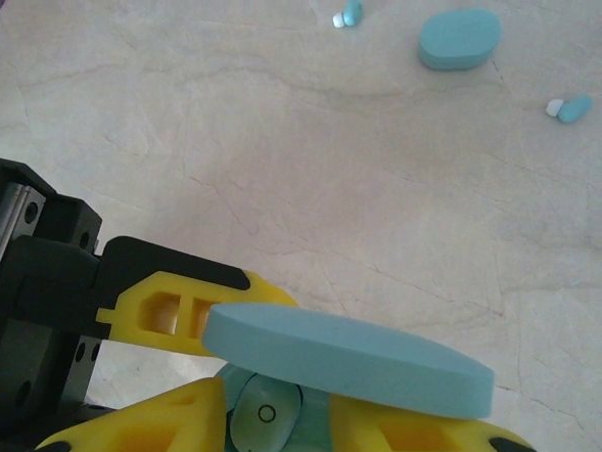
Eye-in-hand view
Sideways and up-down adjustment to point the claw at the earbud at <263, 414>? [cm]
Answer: 0.3 centimetres left, then 0.6 centimetres down.
